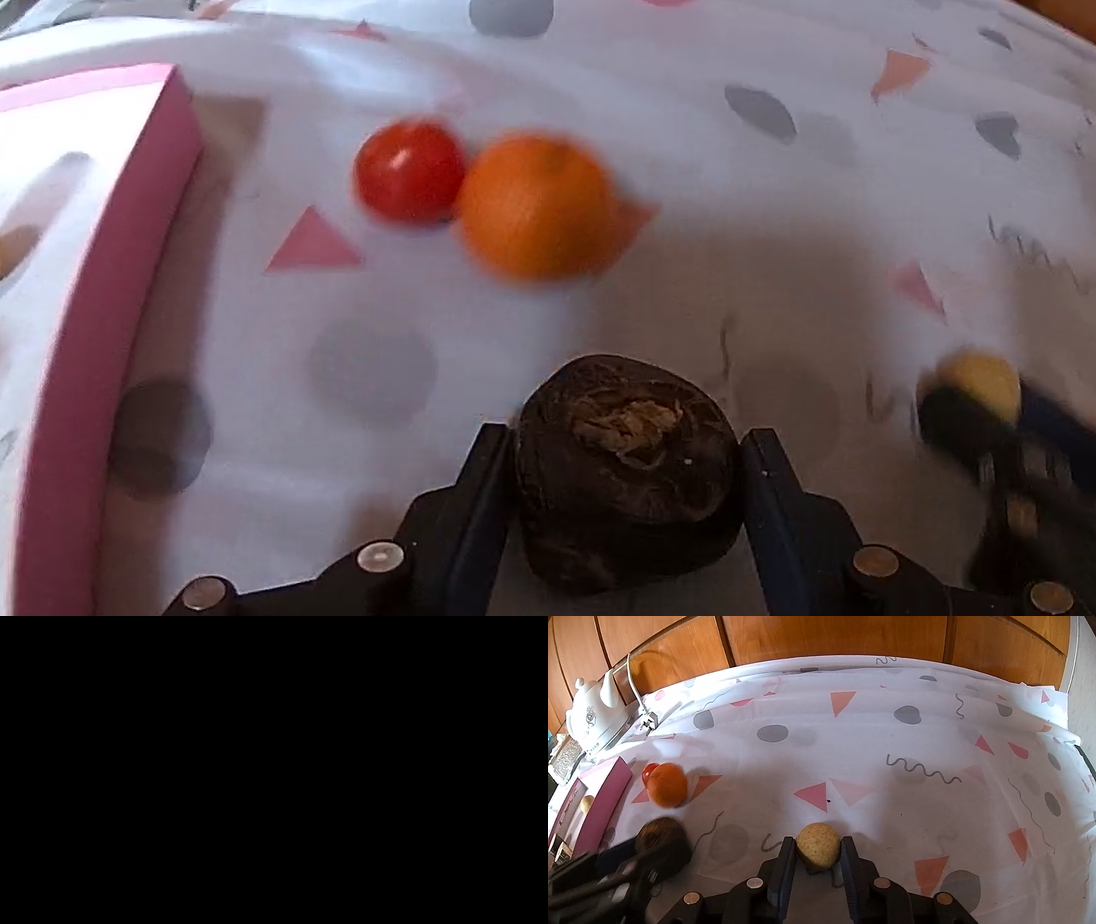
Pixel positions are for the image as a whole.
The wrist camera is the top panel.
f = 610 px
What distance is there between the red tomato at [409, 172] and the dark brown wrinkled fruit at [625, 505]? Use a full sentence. Between the red tomato at [409, 172] and the dark brown wrinkled fruit at [625, 505], the distance is 9.7 centimetres.
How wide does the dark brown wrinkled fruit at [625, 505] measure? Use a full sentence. The true width of the dark brown wrinkled fruit at [625, 505] is 4.0 centimetres.
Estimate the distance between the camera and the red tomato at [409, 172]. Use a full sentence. The camera sees the red tomato at [409, 172] at a depth of 14.6 centimetres.
